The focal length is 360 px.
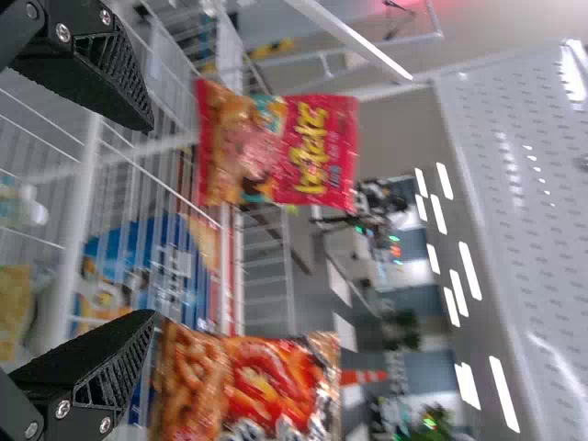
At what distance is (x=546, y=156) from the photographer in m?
0.444

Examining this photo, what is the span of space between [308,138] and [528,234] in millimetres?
298

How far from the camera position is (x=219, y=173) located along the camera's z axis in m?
0.479

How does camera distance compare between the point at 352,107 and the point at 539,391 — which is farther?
the point at 352,107

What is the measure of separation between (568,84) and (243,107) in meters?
0.428

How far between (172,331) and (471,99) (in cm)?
48.2

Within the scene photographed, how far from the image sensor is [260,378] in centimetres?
36.1

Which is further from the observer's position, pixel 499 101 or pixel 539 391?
pixel 499 101

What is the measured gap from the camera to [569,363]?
0.365 metres

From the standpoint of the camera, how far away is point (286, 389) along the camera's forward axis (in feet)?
1.207

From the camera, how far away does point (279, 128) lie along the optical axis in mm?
493

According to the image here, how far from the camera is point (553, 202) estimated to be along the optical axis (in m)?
0.422

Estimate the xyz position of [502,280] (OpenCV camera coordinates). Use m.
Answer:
(0.231, 0.071, 0.408)

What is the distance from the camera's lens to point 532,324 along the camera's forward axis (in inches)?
15.13

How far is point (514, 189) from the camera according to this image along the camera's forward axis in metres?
0.440

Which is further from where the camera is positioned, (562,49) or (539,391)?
(562,49)

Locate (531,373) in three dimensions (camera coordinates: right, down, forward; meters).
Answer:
(0.240, 0.160, 0.369)

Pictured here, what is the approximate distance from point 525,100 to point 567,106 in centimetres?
4.8

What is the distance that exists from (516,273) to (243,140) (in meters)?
0.367

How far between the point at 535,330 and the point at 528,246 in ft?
0.306

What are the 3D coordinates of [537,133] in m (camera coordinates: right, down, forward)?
(0.306, -0.108, 0.457)
